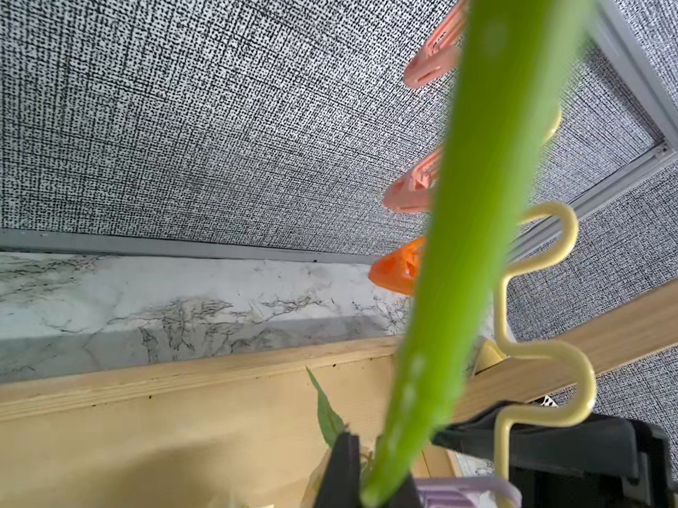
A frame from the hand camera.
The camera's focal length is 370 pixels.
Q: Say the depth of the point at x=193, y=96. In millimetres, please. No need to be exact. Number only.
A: 360
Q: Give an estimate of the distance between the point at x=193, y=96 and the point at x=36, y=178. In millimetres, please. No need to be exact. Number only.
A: 173
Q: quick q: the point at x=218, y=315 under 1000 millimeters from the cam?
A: yes
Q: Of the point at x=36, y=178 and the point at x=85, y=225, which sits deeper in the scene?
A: point at x=85, y=225
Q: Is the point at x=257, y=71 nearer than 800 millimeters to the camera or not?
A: yes
